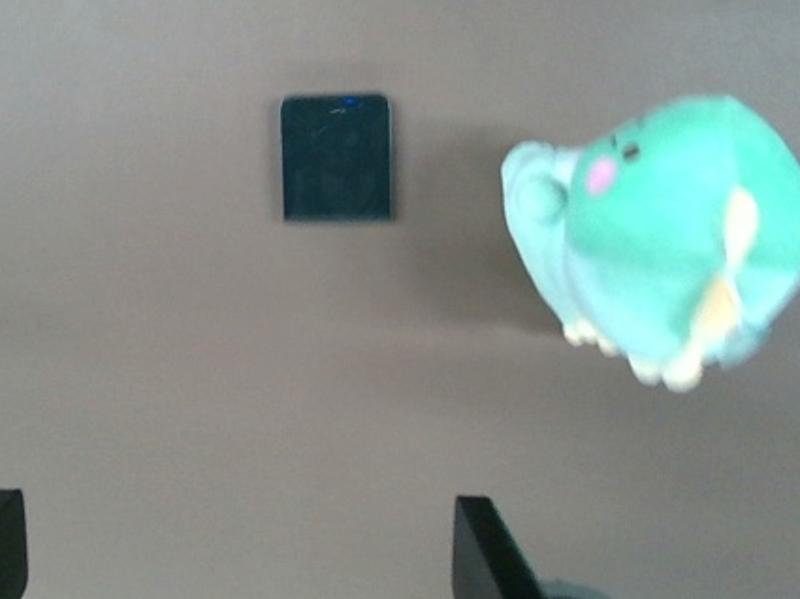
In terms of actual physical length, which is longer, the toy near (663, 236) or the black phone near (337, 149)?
toy

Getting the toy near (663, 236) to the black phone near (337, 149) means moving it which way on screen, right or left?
left

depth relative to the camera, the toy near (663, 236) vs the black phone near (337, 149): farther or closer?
closer

